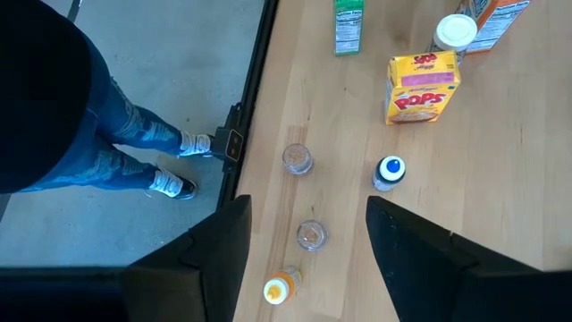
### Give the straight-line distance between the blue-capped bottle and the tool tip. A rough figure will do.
249 mm away.

